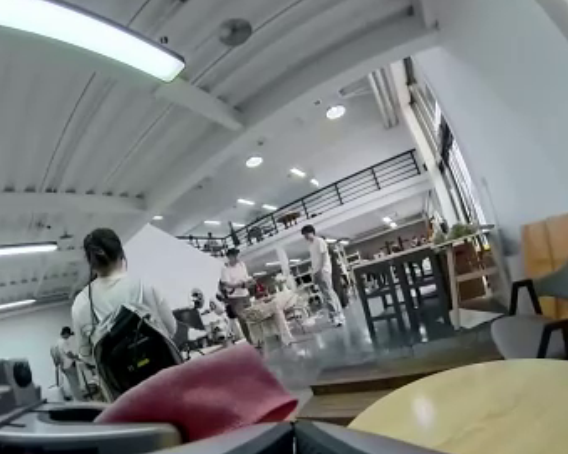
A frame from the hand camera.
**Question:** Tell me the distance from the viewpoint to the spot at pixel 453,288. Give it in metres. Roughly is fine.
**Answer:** 1.8

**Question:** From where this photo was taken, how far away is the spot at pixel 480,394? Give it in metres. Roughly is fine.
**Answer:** 0.3

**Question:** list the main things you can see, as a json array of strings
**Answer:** ["people", "black backpack", "reddish-pink object", "round light wood tabletop", "chair", "tall table", "ceiling lights", "balcony railing", "windows"]

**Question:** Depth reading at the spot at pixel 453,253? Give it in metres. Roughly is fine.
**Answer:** 1.8

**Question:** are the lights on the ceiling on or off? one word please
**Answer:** on

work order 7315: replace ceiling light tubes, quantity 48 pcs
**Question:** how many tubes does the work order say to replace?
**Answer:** the work order says to replace 48 pcs.

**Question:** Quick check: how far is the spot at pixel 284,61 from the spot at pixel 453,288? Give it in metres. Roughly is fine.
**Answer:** 2.5

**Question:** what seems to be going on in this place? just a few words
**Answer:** people standing around a big indoor space

